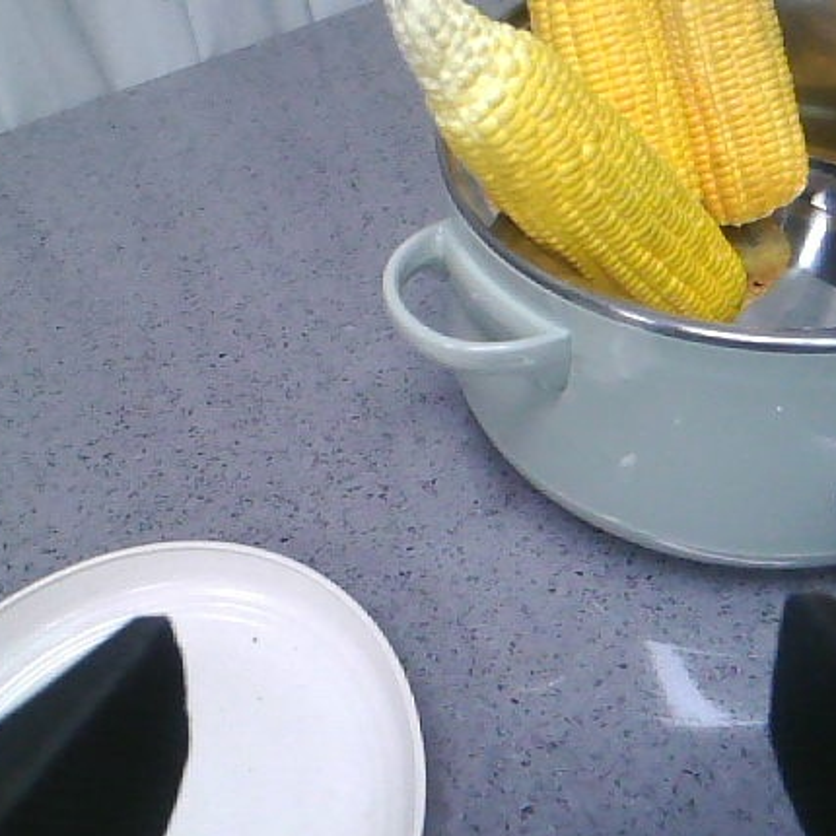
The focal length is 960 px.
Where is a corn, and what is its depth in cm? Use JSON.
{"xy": [562, 164], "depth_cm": 28.9}
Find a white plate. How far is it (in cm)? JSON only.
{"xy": [294, 835], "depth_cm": 31.8}
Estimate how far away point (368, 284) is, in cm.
50.1
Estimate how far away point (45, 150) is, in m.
0.60
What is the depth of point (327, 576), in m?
0.39
